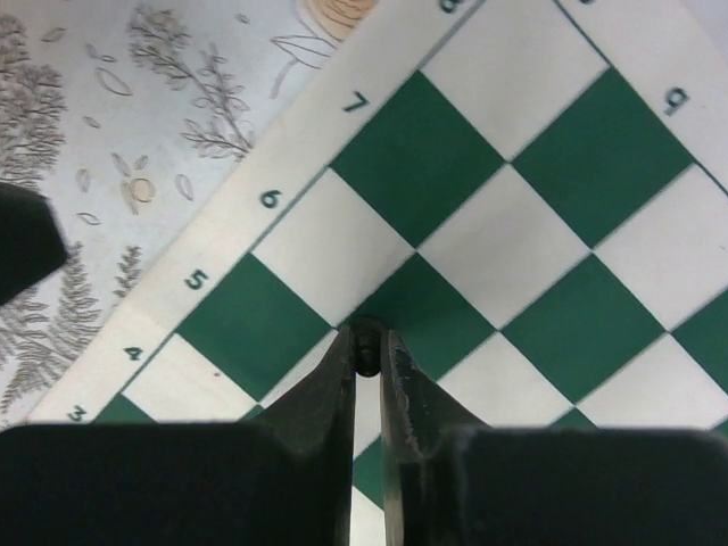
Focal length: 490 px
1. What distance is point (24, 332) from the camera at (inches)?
6.8 inches
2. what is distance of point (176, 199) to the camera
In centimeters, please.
15.5 centimeters
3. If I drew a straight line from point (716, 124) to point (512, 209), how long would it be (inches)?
2.3 inches
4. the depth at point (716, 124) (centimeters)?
13.3 centimeters
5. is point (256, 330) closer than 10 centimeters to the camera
no
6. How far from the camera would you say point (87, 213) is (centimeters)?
15.9 centimeters
